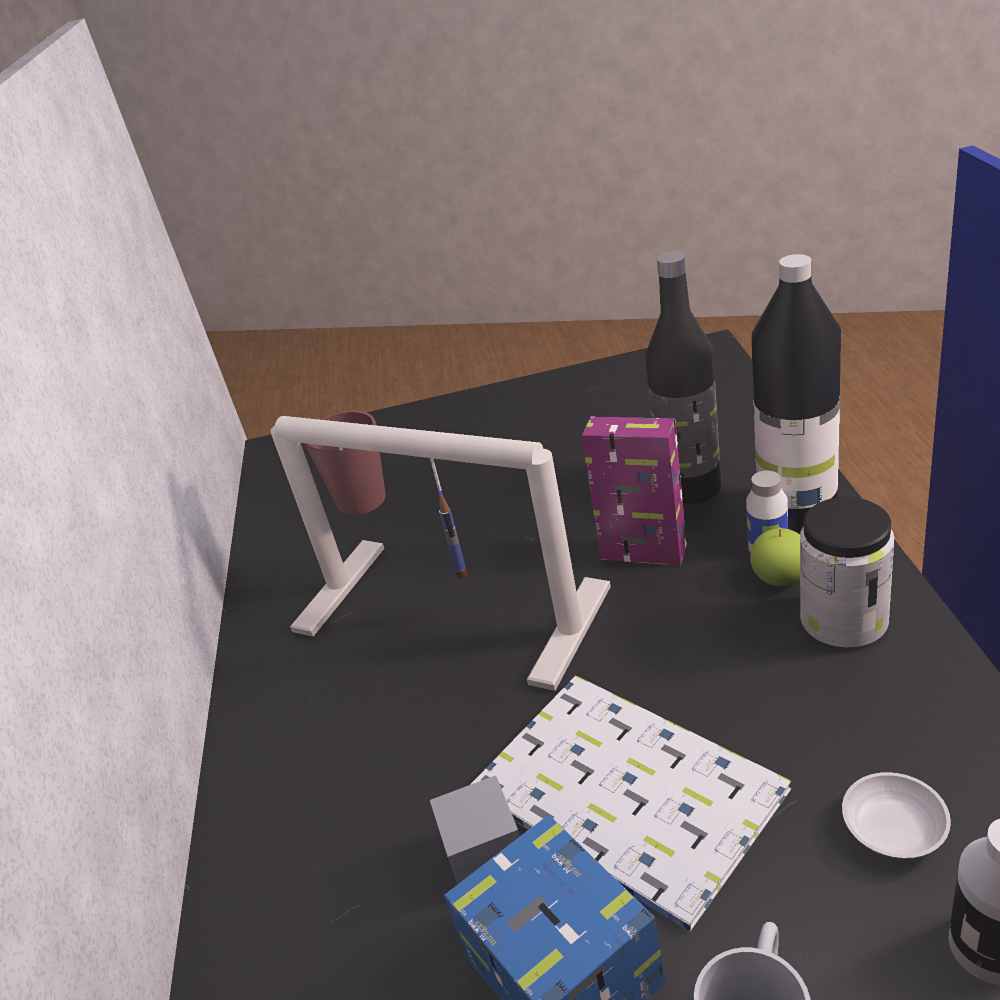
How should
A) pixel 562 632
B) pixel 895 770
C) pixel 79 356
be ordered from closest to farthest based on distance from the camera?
pixel 895 770 < pixel 79 356 < pixel 562 632

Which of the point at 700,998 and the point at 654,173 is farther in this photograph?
the point at 654,173

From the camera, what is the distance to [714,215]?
3.233 m

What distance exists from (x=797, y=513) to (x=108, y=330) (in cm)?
75.8

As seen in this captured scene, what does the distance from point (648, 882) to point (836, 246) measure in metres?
2.801

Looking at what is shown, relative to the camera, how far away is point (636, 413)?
138.6 cm

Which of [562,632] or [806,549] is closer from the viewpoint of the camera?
[806,549]

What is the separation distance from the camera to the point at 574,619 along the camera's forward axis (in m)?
1.026

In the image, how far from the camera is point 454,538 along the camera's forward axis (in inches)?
40.80

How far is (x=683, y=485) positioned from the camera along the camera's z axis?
3.882 feet

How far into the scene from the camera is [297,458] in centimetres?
106.5

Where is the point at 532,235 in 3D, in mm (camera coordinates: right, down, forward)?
(113, -920, 3461)

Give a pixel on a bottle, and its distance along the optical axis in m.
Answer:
(684, 382), 1.100 m

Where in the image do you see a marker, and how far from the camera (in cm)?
(452, 538), 103.5 cm

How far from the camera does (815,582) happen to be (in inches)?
36.94

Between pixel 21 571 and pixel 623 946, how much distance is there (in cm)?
50.0

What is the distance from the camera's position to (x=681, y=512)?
3.607 feet

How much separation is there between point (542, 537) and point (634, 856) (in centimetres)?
30.5

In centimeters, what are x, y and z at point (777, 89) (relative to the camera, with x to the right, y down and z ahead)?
(82.3, -121.7, 294.9)
